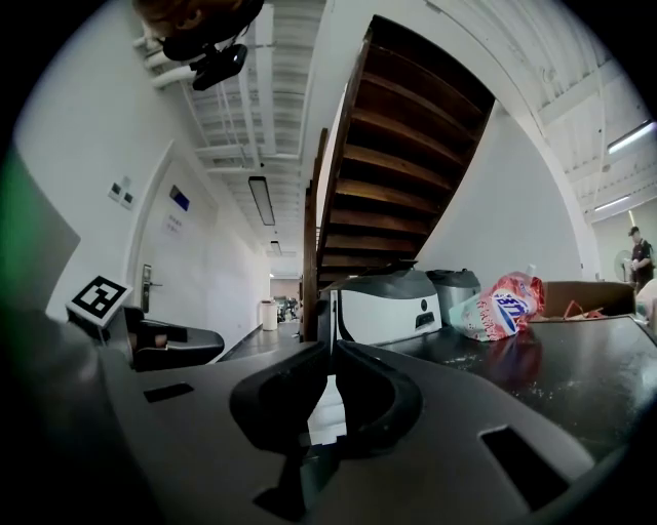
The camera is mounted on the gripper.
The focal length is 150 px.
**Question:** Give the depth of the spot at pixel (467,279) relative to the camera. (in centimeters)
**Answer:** 96.3 centimeters.

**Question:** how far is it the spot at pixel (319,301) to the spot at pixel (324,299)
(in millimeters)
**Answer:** That's roughly 96 millimeters.

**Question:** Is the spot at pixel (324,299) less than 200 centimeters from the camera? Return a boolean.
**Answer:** true

